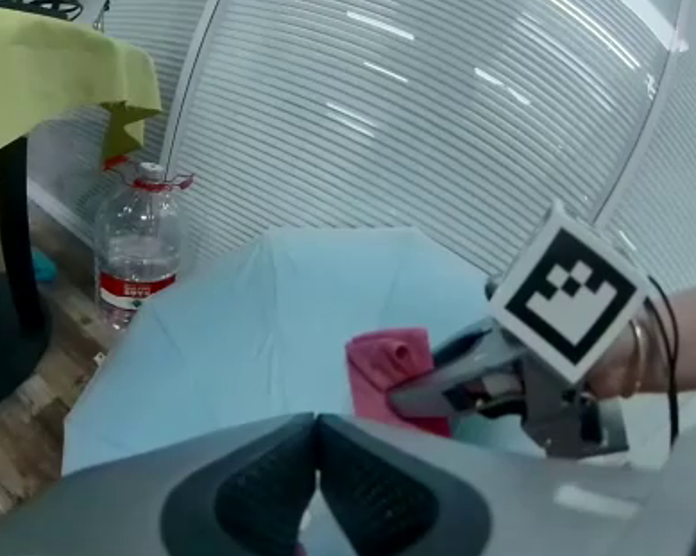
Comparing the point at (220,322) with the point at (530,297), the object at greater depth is the point at (220,322).
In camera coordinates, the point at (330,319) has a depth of 12.6 inches.
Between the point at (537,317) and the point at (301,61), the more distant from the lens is the point at (301,61).
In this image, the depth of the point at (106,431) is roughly 9.3 inches.
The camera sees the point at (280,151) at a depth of 25.1 inches.
